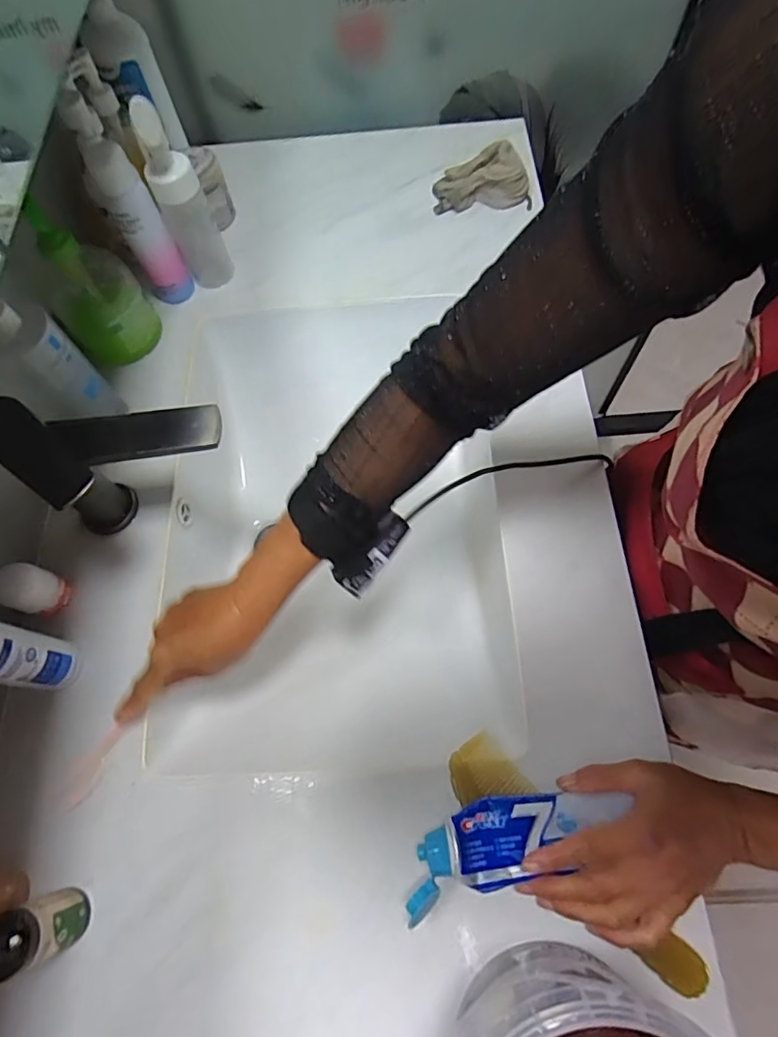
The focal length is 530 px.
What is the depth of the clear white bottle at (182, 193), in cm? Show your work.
Edge pixels: (135, 95), (219, 288)
Actual size ≈ 21.7 cm
Size in the image = √((219 - 135)² + (288 - 95)²) = 210 px
Depth = focal length × actual size / size in the image = 530 × 21.7 / 210 = 54.8 cm
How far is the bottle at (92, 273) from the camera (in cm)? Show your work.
Edge pixels: (25, 198), (140, 360)
Actual size ≈ 19.9 cm
Size in the image = √((140 - 25)² + (360 - 198)²) = 199 px
Depth = focal length × actual size / size in the image = 530 × 19.9 / 199 = 53.0 cm
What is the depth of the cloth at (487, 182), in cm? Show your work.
Edge pixels: (432, 187), (530, 187)
Actual size ≈ 11.9 cm
Size in the image = 530 - 432 = 98 px
Depth = focal length × actual size / size in the image = 530 × 11.9 / 98 = 64.4 cm
